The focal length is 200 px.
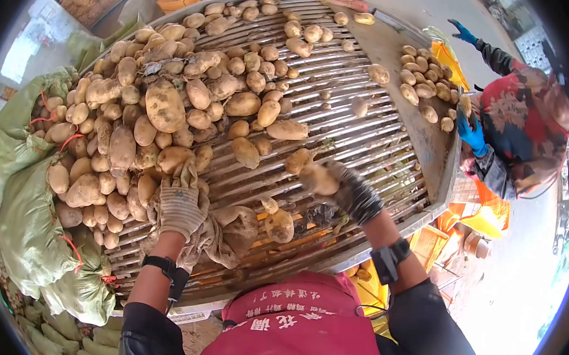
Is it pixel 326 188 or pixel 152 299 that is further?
pixel 326 188

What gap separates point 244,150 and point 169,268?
11.76 inches

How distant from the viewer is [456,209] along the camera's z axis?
121.8 cm

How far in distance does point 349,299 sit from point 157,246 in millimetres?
386

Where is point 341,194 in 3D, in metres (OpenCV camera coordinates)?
(0.114, 0.034, 0.391)

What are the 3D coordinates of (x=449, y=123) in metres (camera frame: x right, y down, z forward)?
(0.589, -0.195, 0.512)

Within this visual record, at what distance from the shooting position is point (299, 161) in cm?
44.8

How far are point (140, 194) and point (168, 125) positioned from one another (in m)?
0.171

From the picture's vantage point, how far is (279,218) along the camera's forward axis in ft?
1.394

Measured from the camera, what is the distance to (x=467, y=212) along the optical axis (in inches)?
43.03

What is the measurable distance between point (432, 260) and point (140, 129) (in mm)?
1118

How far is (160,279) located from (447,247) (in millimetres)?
1843

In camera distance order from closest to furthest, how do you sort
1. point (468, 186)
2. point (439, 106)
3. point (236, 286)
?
point (236, 286)
point (439, 106)
point (468, 186)

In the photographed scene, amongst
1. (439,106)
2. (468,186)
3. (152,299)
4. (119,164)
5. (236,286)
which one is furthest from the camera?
(468,186)

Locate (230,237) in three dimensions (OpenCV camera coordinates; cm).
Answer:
(-13.0, 14.6, 46.2)

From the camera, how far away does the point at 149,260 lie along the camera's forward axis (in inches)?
10.26

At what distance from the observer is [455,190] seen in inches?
44.77

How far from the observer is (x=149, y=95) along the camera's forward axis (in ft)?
1.008

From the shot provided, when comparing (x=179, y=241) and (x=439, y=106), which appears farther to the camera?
(x=439, y=106)

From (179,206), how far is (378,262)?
0.379 metres

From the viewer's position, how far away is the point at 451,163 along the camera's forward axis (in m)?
0.491

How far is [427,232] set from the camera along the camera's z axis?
3.863 ft
